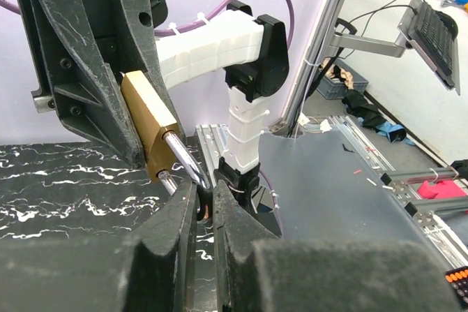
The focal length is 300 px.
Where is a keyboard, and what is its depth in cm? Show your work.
Location: (430, 34)
Edges: (415, 14), (453, 60)
Size in the image = √((453 − 415)² + (60 − 14)²) = 60 px
True size ≈ 13.1 cm
Depth = focal length × true size ÷ size in the image = 300 × 13.1 ÷ 60 = 65.5 cm
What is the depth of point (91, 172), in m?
0.76
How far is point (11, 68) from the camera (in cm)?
69.4
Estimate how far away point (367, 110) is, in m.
2.50
